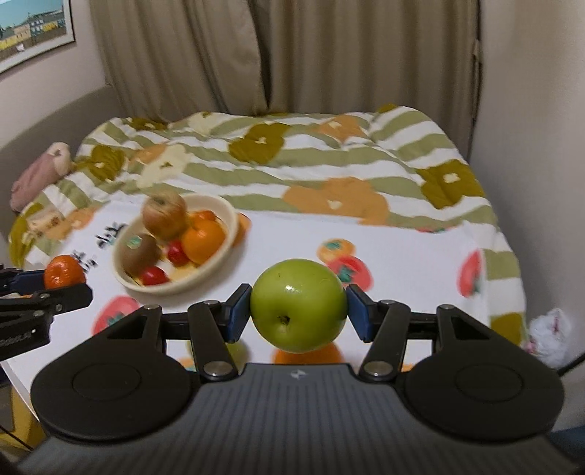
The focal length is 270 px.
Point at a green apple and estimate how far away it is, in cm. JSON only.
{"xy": [297, 299], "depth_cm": 11.4}
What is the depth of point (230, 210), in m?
0.38
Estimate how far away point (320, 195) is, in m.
0.74
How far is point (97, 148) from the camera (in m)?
1.07
